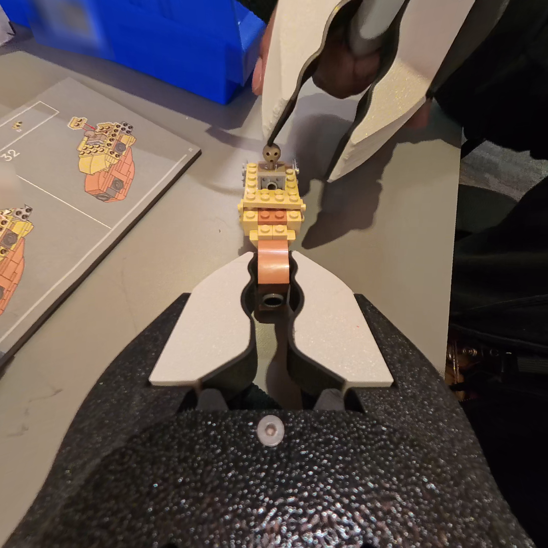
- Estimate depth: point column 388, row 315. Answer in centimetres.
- About 17.2 cm.
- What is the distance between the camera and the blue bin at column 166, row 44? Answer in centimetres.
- About 17.9 cm.
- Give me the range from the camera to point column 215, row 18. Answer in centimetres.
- About 15.3 cm.
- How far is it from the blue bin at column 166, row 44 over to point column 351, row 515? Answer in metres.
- About 0.277 m.
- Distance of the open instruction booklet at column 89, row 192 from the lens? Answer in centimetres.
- About 16.1 cm.
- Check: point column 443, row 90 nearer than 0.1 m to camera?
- No.
